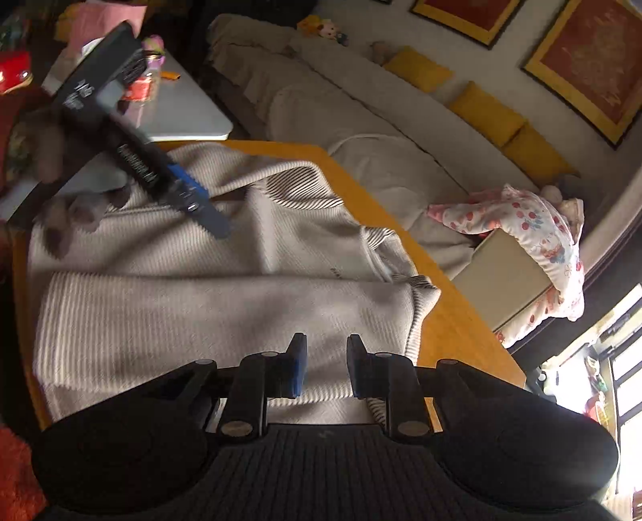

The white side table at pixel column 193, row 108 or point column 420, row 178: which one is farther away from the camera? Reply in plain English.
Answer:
Checking the white side table at pixel column 193, row 108 against point column 420, row 178, the farther from the camera turns out to be point column 420, row 178.
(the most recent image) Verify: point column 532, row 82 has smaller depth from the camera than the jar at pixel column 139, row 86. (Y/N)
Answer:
N
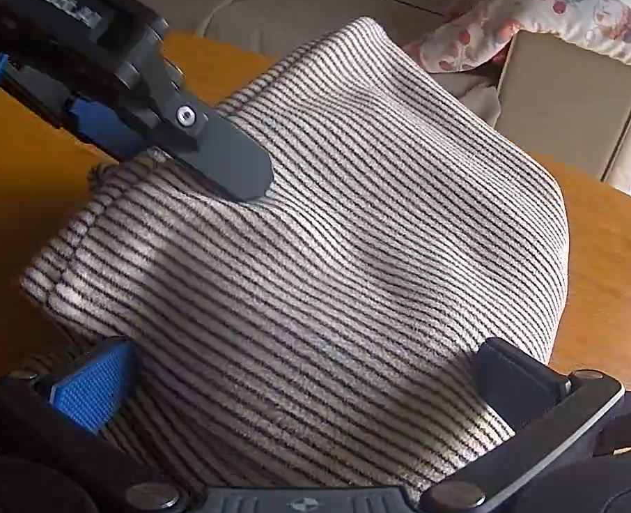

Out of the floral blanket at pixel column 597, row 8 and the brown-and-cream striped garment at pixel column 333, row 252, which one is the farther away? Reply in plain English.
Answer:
When the floral blanket at pixel column 597, row 8 and the brown-and-cream striped garment at pixel column 333, row 252 are compared by camera distance, the farther is the floral blanket.
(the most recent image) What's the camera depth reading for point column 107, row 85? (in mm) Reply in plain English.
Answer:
The camera is separated from point column 107, row 85 by 115 millimetres.
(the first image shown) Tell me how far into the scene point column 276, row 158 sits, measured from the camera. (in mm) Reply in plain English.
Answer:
The camera is separated from point column 276, row 158 by 346 millimetres.
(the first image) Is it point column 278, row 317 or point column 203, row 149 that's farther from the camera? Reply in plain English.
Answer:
From the camera's viewpoint, the farther of point column 278, row 317 and point column 203, row 149 is point column 203, row 149.
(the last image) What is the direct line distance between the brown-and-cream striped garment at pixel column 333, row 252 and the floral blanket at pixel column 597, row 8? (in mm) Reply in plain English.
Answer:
The segment joining the brown-and-cream striped garment at pixel column 333, row 252 and the floral blanket at pixel column 597, row 8 has a length of 742 millimetres.
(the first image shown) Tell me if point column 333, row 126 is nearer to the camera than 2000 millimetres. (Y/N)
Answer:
Y
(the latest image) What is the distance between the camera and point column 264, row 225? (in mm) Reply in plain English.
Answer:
The camera depth at point column 264, row 225 is 152 millimetres.
